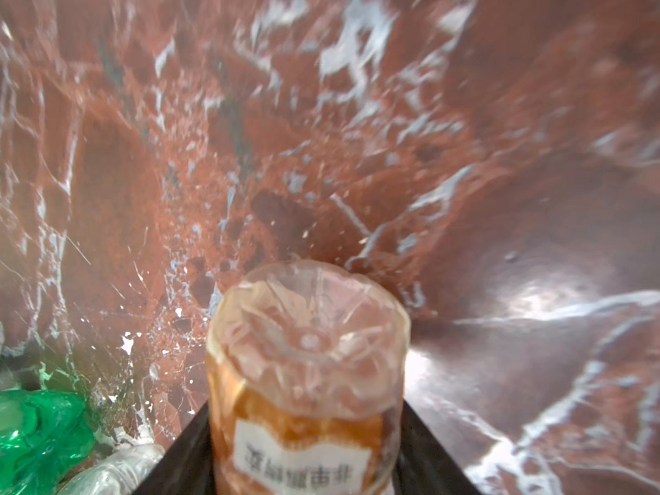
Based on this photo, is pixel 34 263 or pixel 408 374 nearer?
pixel 408 374

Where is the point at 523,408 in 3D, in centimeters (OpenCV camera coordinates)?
(7.1, 5.6, 11.1)

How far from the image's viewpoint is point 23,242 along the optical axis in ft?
0.526

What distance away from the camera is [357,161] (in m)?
0.103

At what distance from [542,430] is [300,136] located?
136 mm

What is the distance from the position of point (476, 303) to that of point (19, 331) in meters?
0.298

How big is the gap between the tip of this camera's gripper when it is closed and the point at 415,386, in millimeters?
52

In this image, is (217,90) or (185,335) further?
(185,335)

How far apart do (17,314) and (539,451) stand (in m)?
0.316

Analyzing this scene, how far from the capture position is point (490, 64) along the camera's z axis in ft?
0.288

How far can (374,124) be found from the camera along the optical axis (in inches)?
3.89

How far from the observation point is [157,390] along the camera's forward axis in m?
0.161

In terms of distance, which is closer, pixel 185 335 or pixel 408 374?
pixel 408 374

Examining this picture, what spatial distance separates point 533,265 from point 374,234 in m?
0.051

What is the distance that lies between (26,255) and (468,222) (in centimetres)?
25.3

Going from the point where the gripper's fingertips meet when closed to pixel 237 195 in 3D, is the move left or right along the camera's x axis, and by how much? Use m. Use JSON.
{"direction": "left", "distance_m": 0.030}

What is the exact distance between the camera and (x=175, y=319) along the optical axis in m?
0.143

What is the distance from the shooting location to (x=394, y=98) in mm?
95

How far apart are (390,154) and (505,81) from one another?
0.120 feet

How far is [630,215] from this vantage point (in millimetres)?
90

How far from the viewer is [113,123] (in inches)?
4.85

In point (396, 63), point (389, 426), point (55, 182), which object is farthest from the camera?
point (55, 182)

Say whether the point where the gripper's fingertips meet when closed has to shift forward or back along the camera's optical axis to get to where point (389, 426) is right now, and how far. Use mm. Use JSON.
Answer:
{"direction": "back", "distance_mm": 27}

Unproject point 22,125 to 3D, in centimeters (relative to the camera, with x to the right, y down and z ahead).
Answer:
(-17.0, -6.4, 13.7)

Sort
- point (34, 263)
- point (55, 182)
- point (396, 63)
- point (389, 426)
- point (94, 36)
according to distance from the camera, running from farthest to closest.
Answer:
point (34, 263)
point (55, 182)
point (94, 36)
point (396, 63)
point (389, 426)

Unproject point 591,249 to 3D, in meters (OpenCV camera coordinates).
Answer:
(0.079, 0.001, 0.094)

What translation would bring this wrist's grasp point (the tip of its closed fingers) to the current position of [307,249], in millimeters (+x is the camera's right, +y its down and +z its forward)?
(1, -50, 22)
